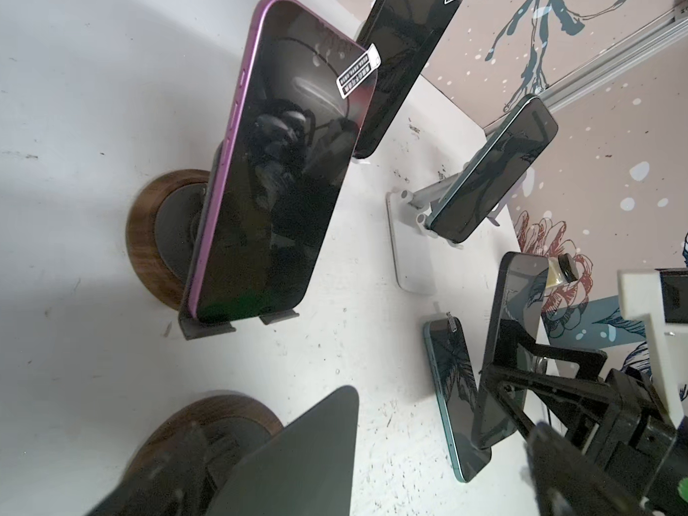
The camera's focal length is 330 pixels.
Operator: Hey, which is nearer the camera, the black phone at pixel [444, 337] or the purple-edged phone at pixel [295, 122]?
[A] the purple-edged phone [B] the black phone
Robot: A
